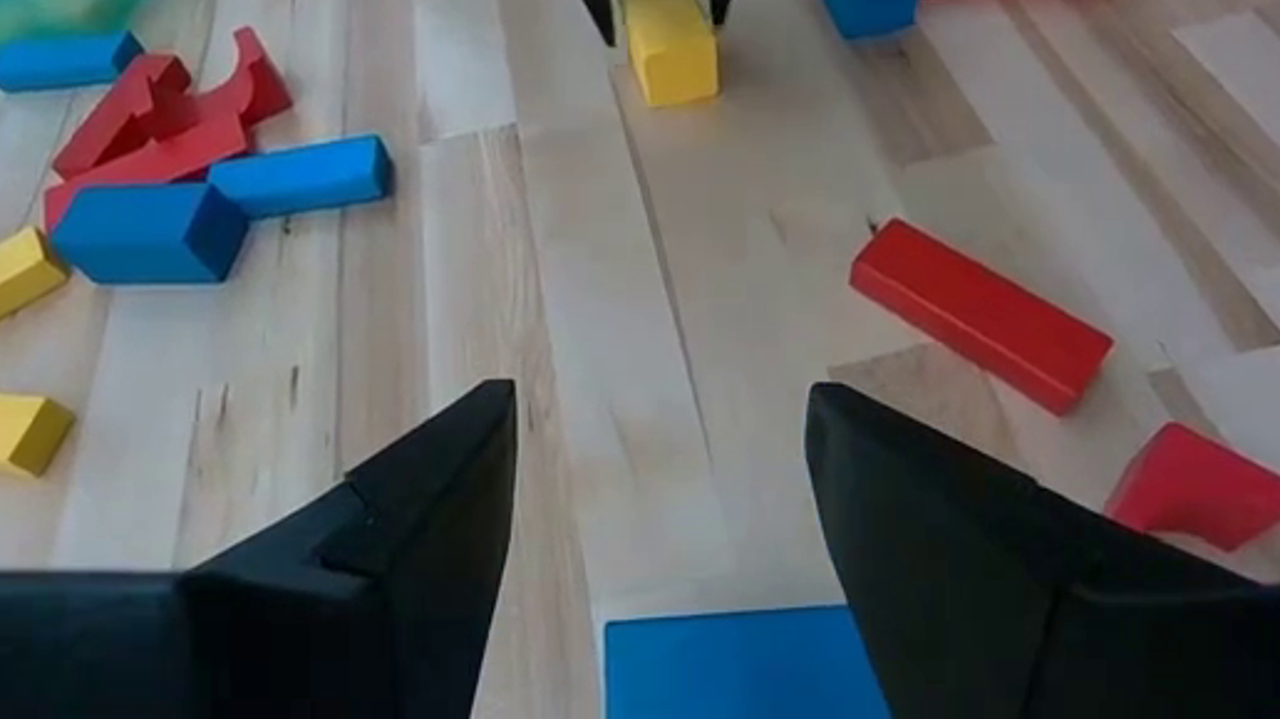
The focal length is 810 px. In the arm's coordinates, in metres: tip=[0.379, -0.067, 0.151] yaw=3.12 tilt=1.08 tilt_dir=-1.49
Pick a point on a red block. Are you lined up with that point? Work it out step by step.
Red block: at (1030, 345)
Where the gripper would land if it went straight down: (733, 675)
Gap right in the picture: about 0.098 m
Gap up in the picture: about 0.084 m
Picture right, in the arm's axes = (cos(yaw), sin(yaw)) = (cos(3.12), sin(3.12)) = (-1.000, 0.022)
Picture up, in the arm's axes = (-sin(yaw), cos(yaw)) = (-0.022, -1.000)
Move = gap right * picture right + gap up * picture up = 0.098 * (-1.000, 0.022) + 0.084 * (-0.022, -1.000) = (-0.100, -0.082) m
Target = tip + move = (0.379, -0.067) + (-0.100, -0.082) = (0.279, -0.149) m
Length of the move = sqrt((-0.100)^2 + (-0.082)^2) = 0.129 m
Lined up (within 0.02 m)? 0.129 >= 0.02, so no
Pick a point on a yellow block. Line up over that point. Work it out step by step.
Yellow block: at (11, 273)
Where the gripper would land if it went straight down: (733, 675)
Gap right in the picture: about -0.270 m
Gap up in the picture: about 0.157 m
Picture right, in the arm's axes = (cos(yaw), sin(yaw)) = (cos(3.12), sin(3.12)) = (-1.000, 0.022)
Picture up, in the arm's axes = (-sin(yaw), cos(yaw)) = (-0.022, -1.000)
Move = gap right * picture right + gap up * picture up = -0.270 * (-1.000, 0.022) + 0.157 * (-0.022, -1.000) = (0.267, -0.163) m
Target = tip + move = (0.379, -0.067) + (0.267, -0.163) = (0.646, -0.230) m
Length of the move = sqrt(0.267^2 + (-0.163)^2) = 0.313 m
Lined up to begin with (within 0.02 m)? 0.313 >= 0.02, so no
